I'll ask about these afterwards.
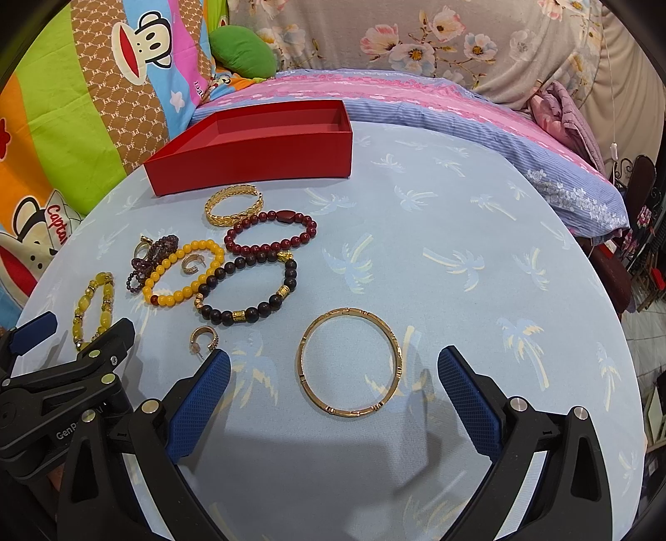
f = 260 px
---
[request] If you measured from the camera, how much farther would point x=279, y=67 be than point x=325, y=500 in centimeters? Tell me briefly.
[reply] Estimated 82.4 cm.
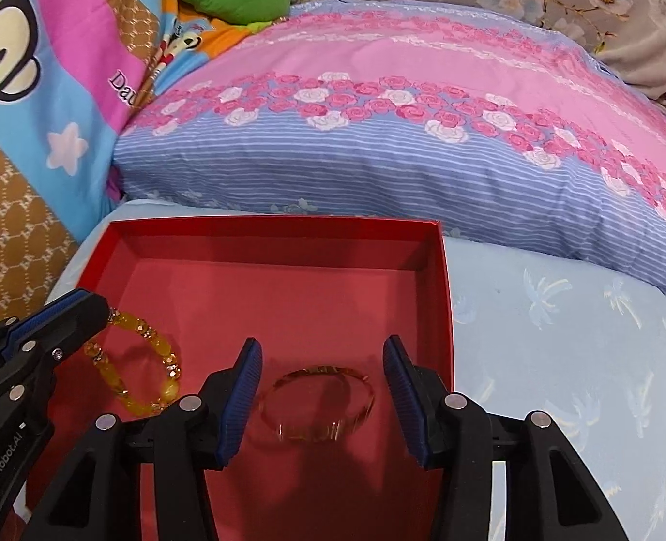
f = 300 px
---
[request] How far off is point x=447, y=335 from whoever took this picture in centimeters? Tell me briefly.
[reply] 12.2 cm.
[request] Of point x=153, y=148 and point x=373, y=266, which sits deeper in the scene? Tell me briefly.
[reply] Point x=153, y=148.
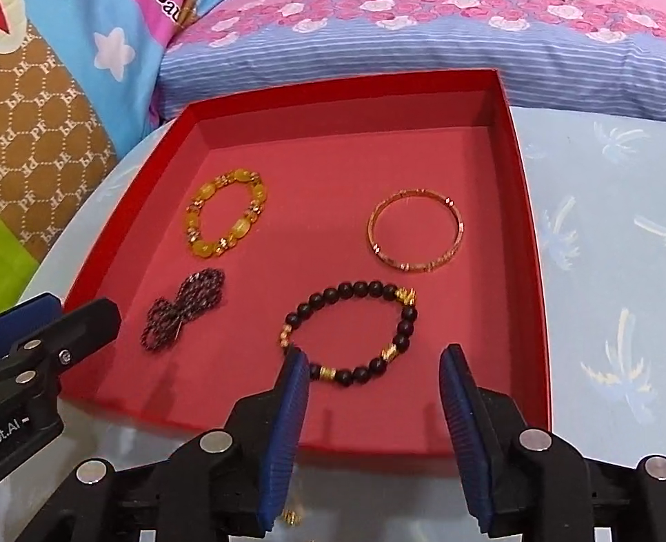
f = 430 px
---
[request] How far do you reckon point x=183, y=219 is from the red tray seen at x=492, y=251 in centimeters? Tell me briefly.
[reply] Roughly 21.3 cm in a straight line.
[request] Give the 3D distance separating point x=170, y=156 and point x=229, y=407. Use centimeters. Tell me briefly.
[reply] Somewhere around 19.3 cm.
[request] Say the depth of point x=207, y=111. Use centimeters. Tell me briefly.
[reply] I'd say 31.5 cm.
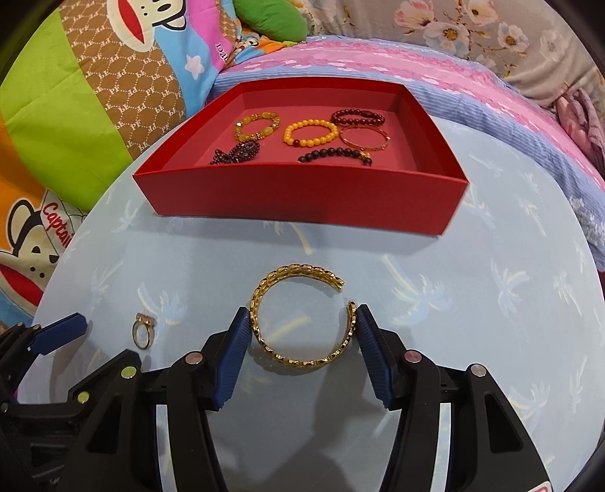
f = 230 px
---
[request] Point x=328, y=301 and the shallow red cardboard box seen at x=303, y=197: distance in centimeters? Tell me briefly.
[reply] Best guess: 6.5 cm.
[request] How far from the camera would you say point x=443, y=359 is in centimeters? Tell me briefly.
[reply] 10.5 cm.
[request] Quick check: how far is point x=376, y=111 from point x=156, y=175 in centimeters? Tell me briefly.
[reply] Estimated: 28.9 cm.
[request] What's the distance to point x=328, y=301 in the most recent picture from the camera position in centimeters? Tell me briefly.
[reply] It's 13.2 cm away.
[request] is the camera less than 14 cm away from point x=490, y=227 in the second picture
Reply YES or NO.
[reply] NO.
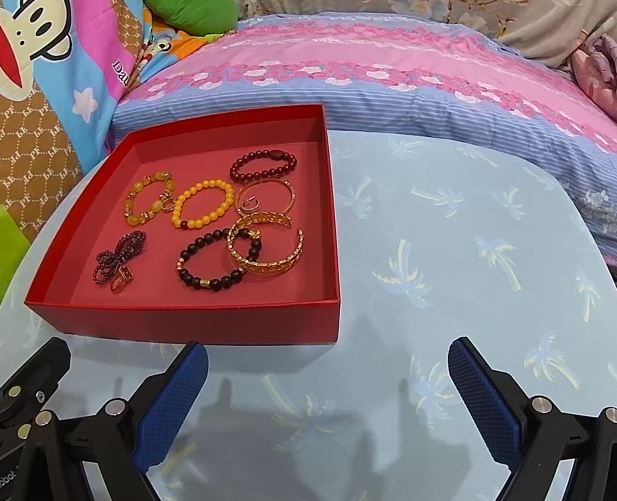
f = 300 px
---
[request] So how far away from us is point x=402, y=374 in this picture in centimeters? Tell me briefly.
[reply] About 16.1 cm.
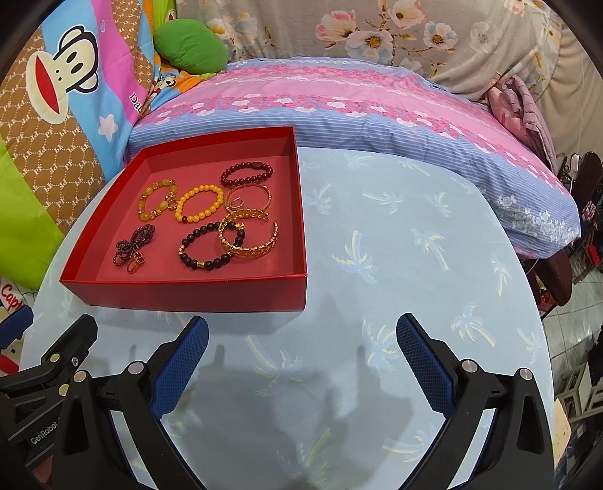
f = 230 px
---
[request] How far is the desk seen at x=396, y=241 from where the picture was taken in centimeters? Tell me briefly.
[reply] Close to 22.3 cm.
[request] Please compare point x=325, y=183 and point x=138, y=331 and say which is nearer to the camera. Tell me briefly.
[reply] Point x=138, y=331 is in front.
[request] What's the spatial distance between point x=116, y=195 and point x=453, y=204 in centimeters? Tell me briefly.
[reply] Straight line: 44.9 cm.
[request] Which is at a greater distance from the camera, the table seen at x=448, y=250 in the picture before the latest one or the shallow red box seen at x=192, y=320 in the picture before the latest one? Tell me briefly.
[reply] The table, it's more distant.
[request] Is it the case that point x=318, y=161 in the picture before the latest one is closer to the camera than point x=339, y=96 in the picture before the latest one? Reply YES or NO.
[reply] YES.
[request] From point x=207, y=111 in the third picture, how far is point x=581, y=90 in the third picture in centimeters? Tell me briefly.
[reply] The distance is about 30.7 cm.
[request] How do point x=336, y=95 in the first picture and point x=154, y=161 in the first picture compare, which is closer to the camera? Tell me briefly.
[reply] That's point x=154, y=161 in the first picture.
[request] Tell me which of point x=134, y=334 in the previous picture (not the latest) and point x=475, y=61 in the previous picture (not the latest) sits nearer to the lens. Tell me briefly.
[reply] Closer: point x=134, y=334 in the previous picture (not the latest)
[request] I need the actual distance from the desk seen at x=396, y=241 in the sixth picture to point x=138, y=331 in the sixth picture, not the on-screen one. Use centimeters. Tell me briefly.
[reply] Estimated: 26.0 cm.
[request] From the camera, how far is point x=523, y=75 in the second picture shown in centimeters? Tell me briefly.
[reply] Depth: 31.9 cm.
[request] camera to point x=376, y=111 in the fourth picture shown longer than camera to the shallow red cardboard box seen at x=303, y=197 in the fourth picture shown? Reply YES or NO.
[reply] YES.
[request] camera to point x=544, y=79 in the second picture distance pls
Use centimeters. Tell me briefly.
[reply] 31.9 cm.
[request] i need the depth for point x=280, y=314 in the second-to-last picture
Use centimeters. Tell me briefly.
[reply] 14.5 cm from the camera.
